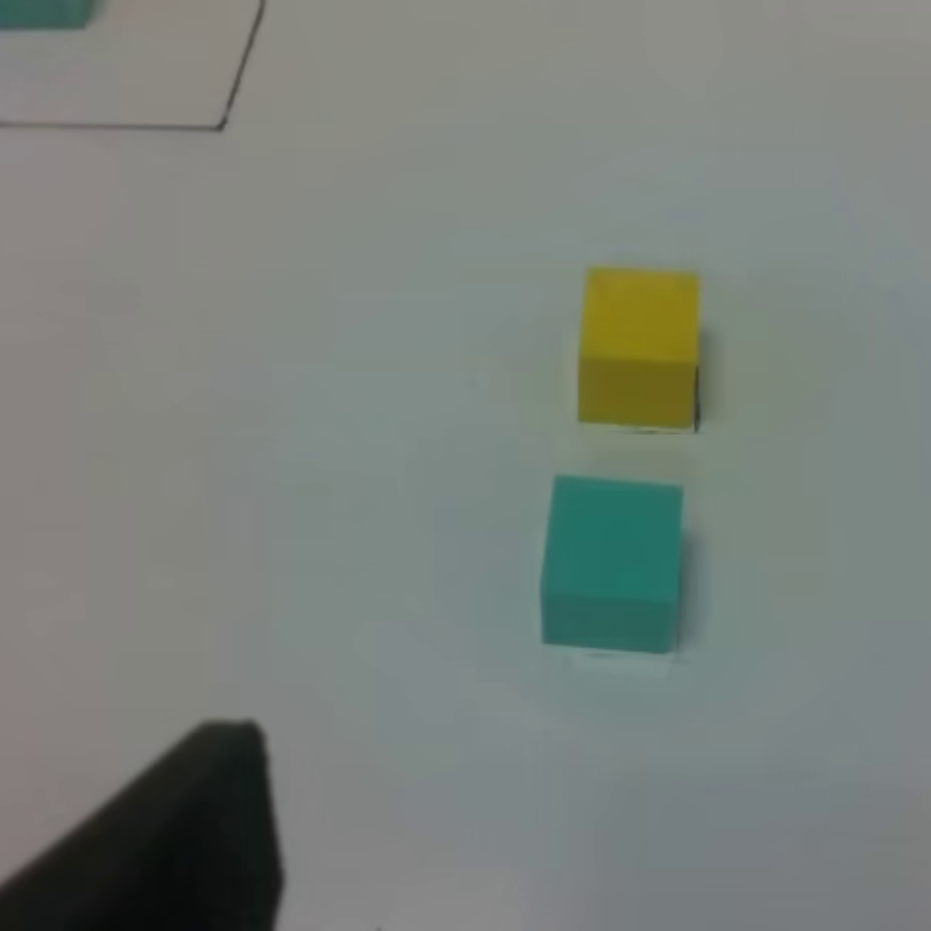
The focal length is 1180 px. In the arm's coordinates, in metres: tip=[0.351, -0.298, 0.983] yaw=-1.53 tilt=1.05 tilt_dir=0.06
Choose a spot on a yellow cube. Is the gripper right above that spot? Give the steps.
Yellow cube: at (639, 344)
Spot straight below the gripper: below the image
Error right in the image ≈ 0.019 m
Error up in the image ≈ 0.225 m
Image right, in the arm's axes = (cos(yaw), sin(yaw)) = (cos(-1.53), sin(-1.53)) = (0.041, -0.999)
Image up, in the arm's axes = (-sin(yaw), cos(yaw)) = (0.999, 0.041)
Move = error right × image right + error up × image up = 0.019 × (0.041, -0.999) + 0.225 × (0.999, 0.041) = (0.226, -0.010) m
New position = tip + move = (0.351, -0.298) + (0.226, -0.010) = (0.577, -0.308) m
Length of the move = √(0.226² + (-0.010)²) = 0.226 m
Lined up (within 0.02 m)? 0.226 ≥ 0.02, so no
